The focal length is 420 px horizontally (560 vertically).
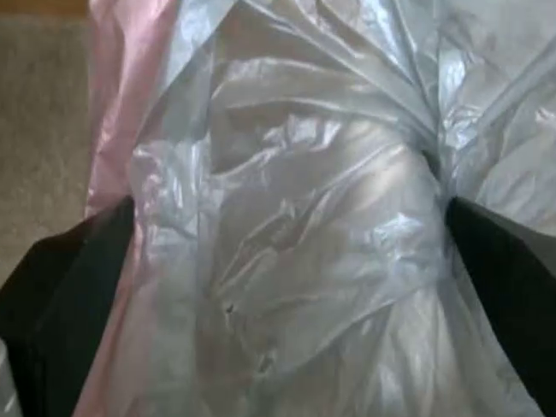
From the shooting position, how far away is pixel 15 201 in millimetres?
350

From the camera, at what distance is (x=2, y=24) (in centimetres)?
39.4

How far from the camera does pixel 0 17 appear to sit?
0.40 meters

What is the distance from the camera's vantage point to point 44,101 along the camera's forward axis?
382 millimetres

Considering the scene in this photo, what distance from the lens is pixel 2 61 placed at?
15.12 inches

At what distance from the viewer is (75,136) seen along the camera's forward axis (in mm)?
380

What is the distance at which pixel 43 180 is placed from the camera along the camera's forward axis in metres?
0.36

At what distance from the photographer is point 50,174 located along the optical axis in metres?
0.36

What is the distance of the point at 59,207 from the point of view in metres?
0.36
